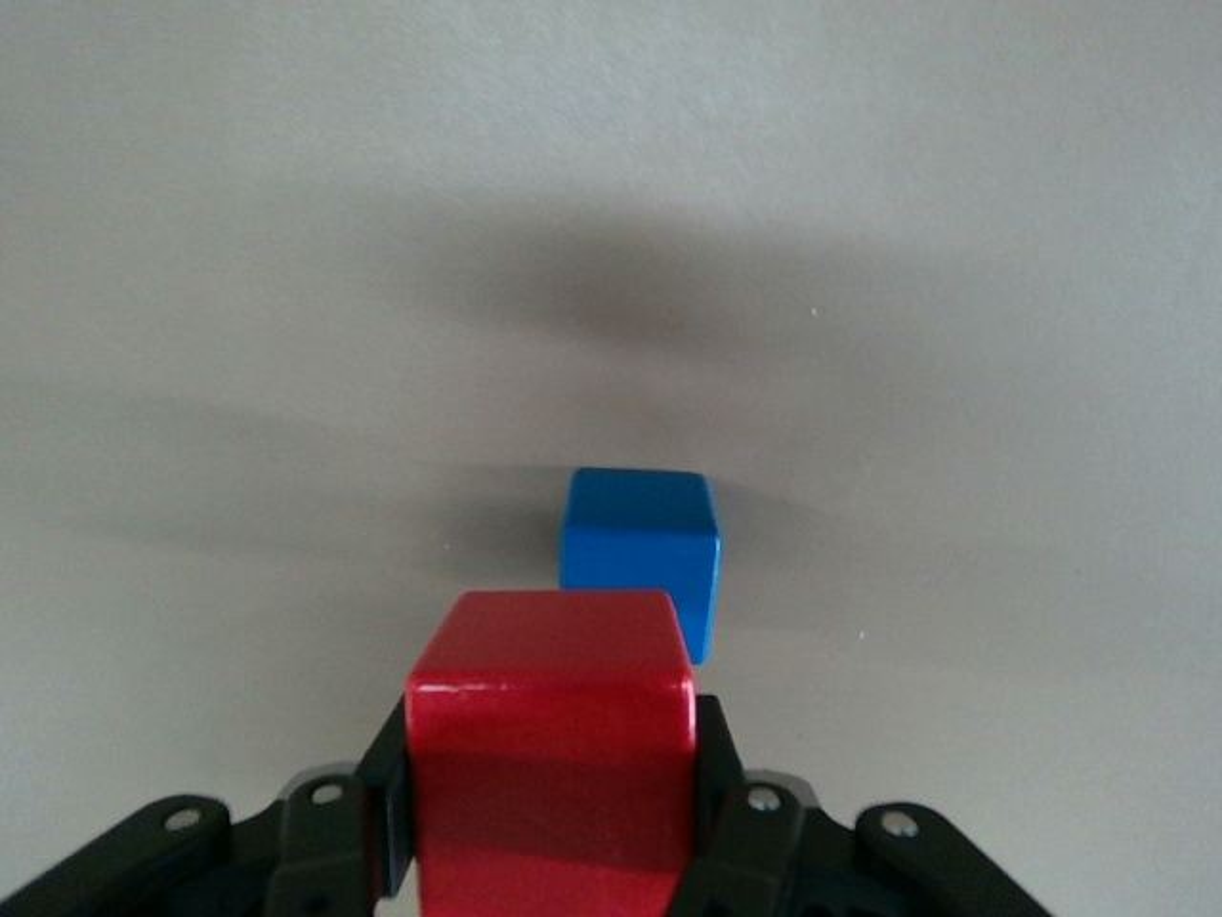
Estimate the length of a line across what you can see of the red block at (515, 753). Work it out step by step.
Real size ≈ 4.9 cm
Endpoints: (411, 753), (694, 753)
Apparent size = 694 − 411 = 283 px
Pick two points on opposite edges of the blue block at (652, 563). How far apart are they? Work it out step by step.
Real size ≈ 4.8 cm
Endpoints: (562, 554), (717, 570)
Apparent size = √((717 − 562)² + (570 − 554)²) = 156 px
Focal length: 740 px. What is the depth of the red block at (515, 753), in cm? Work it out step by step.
Distance from the camera = focal length × real size ÷ apparent size = 740 × 4.9 ÷ 283 = 12.8 cm
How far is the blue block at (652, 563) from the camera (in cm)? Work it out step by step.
Distance from the camera = focal length × real size ÷ apparent size = 740 × 4.8 ÷ 156 = 22.8 cm
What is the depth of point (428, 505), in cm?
27.6
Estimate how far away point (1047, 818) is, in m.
0.332
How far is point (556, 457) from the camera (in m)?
0.269
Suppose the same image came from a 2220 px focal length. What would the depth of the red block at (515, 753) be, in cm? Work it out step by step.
Distance from the camera = focal length × real size ÷ apparent size = 2220 × 4.9 ÷ 283 = 38.4 cm
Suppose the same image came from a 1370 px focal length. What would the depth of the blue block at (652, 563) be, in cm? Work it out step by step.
Distance from the camera = focal length × real size ÷ apparent size = 1370 × 4.8 ÷ 156 = 42.2 cm
